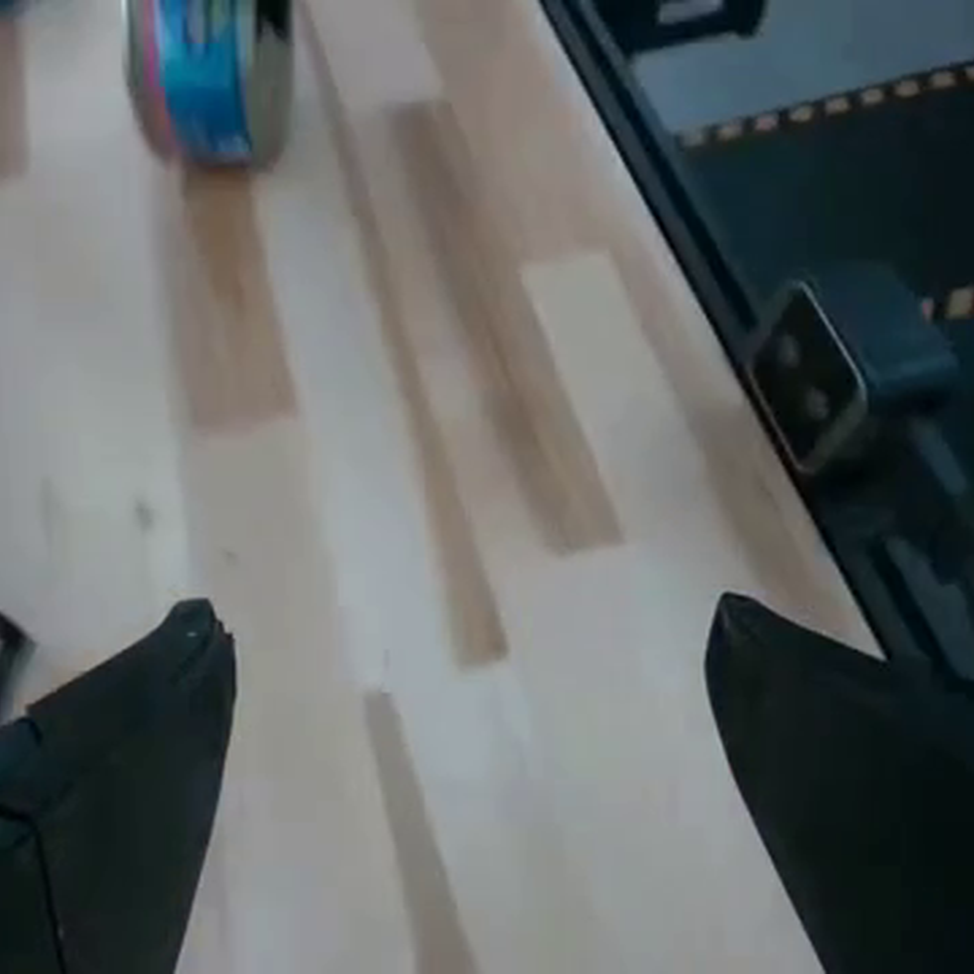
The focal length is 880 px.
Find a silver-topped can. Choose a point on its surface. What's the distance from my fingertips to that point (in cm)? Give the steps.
Where the fingertips would meet: at (471, 648), depth ≈ 11.0 cm
Silver-topped can: at (209, 44), depth ≈ 30.7 cm
Forward = object depth - fingertip depth = 30.7 - 11.0 = 19.7 cm
Right of the fingertips ≈ -7.4 cm
Down from the fingertips ≈ -17.8 cm
Straight-line distance = √(forward² + right² + down²) = √(19.7² + (-7.4)² + (-17.8)²) = 27.6 cm
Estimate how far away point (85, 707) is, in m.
0.076
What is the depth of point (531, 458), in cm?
27.6
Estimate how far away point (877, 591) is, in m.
0.244
